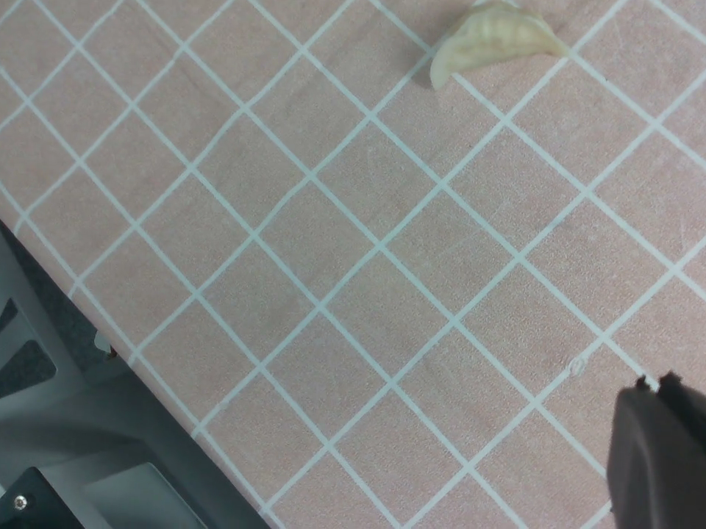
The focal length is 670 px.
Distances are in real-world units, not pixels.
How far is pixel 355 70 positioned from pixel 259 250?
0.316ft

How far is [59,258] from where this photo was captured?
0.34m

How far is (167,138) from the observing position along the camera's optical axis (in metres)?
0.34

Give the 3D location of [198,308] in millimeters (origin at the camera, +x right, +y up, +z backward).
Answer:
(-73, -21, -321)

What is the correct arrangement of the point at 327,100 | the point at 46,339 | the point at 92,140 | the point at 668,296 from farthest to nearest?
the point at 46,339, the point at 92,140, the point at 327,100, the point at 668,296

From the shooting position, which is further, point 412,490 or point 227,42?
point 227,42

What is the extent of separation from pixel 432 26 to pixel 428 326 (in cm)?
13.9

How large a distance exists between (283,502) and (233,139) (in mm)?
171

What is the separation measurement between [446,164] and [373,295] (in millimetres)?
67

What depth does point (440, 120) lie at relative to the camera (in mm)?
302

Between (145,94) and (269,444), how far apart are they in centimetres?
18.5

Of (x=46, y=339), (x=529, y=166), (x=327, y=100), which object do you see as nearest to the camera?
(x=529, y=166)

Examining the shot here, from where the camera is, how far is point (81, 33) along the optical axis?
1.185ft

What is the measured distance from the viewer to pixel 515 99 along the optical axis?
11.60 inches

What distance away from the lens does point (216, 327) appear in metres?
0.32

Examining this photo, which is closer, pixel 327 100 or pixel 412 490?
pixel 412 490

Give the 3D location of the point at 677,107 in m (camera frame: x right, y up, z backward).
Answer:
(0.136, 0.066, -0.276)

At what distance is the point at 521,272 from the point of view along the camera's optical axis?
0.28 meters

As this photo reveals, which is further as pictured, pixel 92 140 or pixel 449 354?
pixel 92 140

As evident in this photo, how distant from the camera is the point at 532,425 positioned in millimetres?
272

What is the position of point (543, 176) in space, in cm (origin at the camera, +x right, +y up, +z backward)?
(8.3, 3.8, -28.7)

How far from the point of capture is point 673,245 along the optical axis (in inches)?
10.56

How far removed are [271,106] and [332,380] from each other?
0.441 ft
